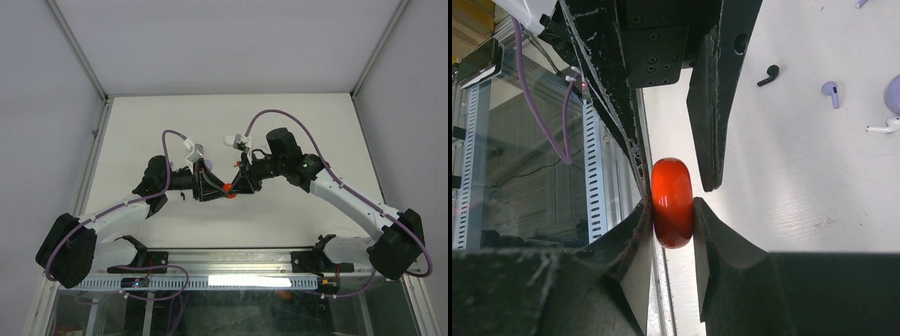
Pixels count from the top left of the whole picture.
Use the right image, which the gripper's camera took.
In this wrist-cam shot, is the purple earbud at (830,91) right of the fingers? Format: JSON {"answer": true}
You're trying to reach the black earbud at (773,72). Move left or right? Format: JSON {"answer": "right"}
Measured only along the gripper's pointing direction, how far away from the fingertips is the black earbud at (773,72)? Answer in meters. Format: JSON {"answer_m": 0.233}
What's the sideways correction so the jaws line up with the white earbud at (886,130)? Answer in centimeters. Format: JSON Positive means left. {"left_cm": -21.9}
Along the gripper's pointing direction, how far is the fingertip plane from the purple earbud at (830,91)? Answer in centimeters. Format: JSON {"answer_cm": 18.3}
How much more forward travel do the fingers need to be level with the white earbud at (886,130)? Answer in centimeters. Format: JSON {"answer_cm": 13.0}
